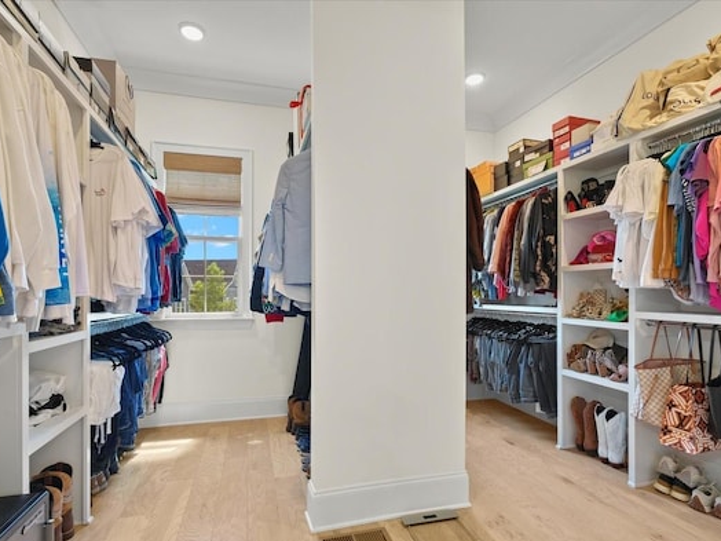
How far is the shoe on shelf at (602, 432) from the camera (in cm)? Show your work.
Endpoints: (601, 404), (601, 459)
Real size ≈ 32.6 cm
Size in pixels = 459 - 404 = 55 px
Focal length ≈ 400 px
Distance = focal length × real size / size in pixels = 400 × 32.6 / 55 = 237.1 cm
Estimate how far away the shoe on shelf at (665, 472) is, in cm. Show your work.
Endpoints: (670, 456), (659, 492)
Real size ≈ 19.5 cm
Size in pixels = √((670 - 659)² + (492 - 456)²) = 38 px
Distance = focal length × real size / size in pixels = 400 × 19.5 / 38 = 205.3 cm
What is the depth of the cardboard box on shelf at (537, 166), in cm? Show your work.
Endpoints: (523, 171), (552, 159)
Real size ≈ 23.5 cm
Size in pixels = √((552 - 523)² + (171 - 159)²) = 31 px
Distance = focal length × real size / size in pixels = 400 × 23.5 / 31 = 303.2 cm
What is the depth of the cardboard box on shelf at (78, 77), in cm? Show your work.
Endpoints: (63, 56), (90, 93)
Real size ≈ 20.0 cm
Size in pixels = √((90 - 63)² + (93 - 56)²) = 46 px
Distance = focal length × real size / size in pixels = 400 × 20.0 / 46 = 173.9 cm
